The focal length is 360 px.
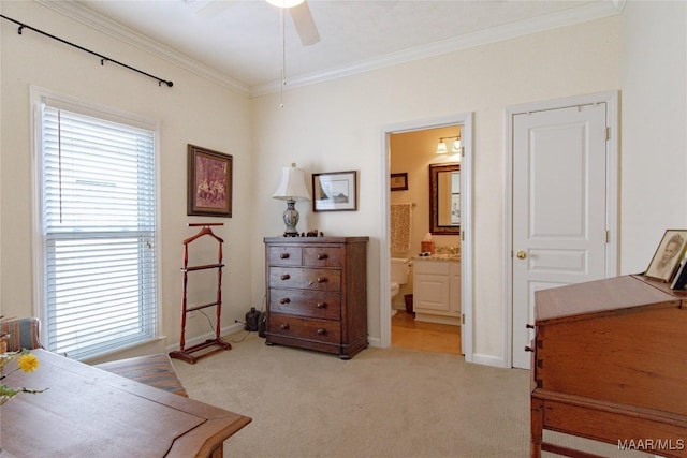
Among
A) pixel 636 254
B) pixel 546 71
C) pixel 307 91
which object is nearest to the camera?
pixel 636 254

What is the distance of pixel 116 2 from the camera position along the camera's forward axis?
250 centimetres

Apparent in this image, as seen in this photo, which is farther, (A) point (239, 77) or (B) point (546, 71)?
(A) point (239, 77)

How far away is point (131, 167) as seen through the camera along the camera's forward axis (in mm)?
2936

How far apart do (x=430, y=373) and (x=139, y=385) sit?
220 centimetres

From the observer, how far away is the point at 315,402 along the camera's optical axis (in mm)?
2334

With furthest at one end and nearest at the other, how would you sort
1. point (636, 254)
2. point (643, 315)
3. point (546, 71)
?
point (546, 71) → point (636, 254) → point (643, 315)

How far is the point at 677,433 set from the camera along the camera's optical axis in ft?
3.13

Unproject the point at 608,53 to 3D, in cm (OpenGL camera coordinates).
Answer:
(190, 126, -255)

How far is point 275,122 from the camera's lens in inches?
158

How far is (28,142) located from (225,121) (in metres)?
1.83

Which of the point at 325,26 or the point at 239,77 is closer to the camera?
the point at 325,26

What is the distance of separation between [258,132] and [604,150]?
3.34 m

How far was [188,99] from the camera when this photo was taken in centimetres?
342

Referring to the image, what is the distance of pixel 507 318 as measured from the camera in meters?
2.89

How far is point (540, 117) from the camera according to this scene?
275cm

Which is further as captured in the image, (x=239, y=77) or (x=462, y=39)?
(x=239, y=77)

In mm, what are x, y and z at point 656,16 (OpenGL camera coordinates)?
(1585, 1076, -1802)

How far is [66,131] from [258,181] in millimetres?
1906

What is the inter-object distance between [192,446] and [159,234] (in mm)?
2648

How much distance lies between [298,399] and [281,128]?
2804 millimetres

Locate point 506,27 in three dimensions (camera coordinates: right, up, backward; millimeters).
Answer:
(1294, 1605, -2830)

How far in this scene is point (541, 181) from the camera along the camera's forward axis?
276 cm
